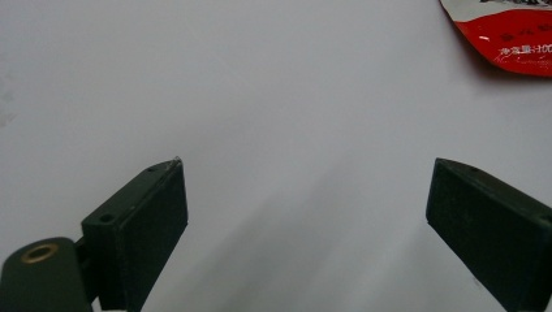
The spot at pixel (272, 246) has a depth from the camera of 0.133 metres.
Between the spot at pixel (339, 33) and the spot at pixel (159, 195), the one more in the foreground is the spot at pixel (159, 195).
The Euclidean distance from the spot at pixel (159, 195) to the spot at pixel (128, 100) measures 0.134 metres.
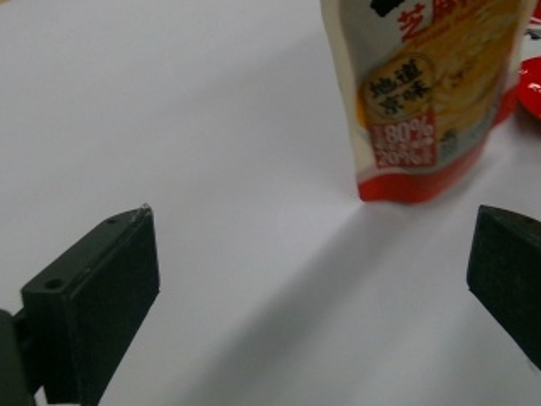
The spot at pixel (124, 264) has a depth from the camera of 0.079 metres.
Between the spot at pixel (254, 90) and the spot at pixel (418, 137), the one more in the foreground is the spot at pixel (418, 137).
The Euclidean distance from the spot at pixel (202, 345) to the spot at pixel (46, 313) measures 0.089 metres.
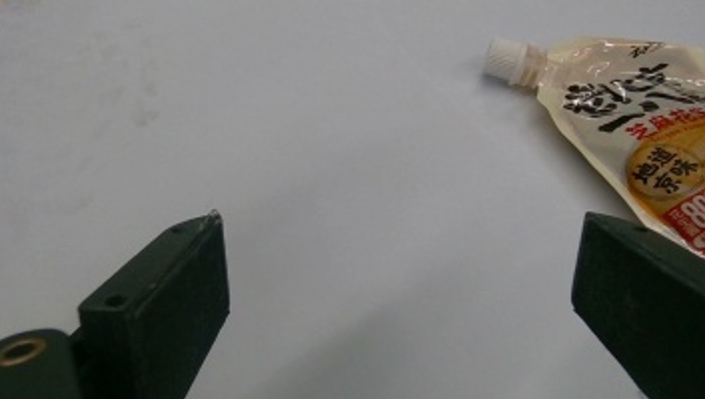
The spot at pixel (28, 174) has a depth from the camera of 0.199 metres.
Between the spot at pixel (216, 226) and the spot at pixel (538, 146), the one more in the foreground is the spot at pixel (216, 226).
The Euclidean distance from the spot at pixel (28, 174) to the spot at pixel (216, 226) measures 0.159 metres.
